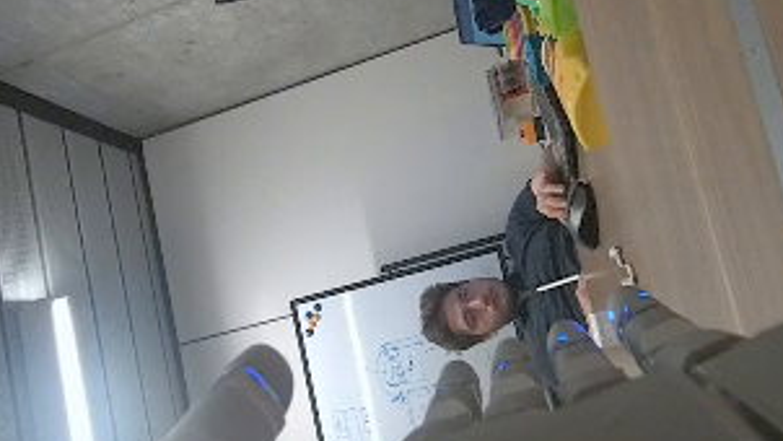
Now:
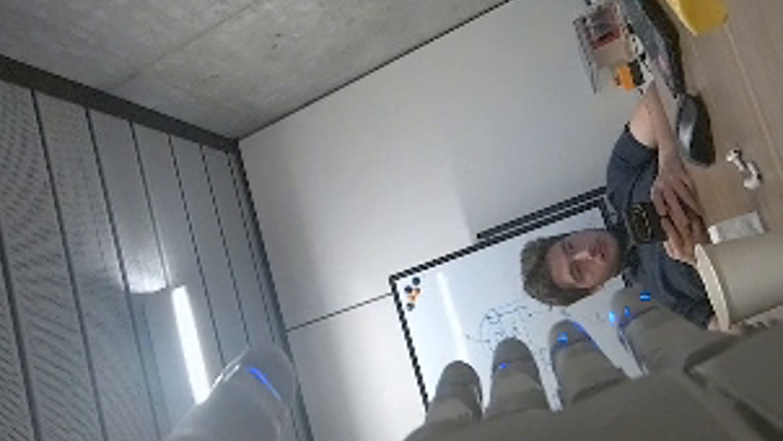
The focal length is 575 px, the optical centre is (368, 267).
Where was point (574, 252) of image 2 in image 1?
[468, 300]
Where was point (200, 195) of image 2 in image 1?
[94, 197]
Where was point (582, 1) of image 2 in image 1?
[495, 53]
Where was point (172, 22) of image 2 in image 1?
[73, 14]
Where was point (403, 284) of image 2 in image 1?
[304, 309]
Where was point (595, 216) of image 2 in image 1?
[492, 262]
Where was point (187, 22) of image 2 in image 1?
[91, 16]
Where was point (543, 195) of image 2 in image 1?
[448, 234]
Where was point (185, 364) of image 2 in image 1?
[61, 383]
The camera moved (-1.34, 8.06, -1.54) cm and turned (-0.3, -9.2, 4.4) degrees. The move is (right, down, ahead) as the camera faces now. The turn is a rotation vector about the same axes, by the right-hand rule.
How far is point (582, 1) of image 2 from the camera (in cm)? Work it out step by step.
In image 1: (495, 53)
Lens distortion: small, but non-square pixels can throw off triangulation
Depth ~ 225.6 cm
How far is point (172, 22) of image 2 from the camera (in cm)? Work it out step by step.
In image 1: (73, 14)
Lens distortion: small, but non-square pixels can throw off triangulation
Depth ~ 180.5 cm
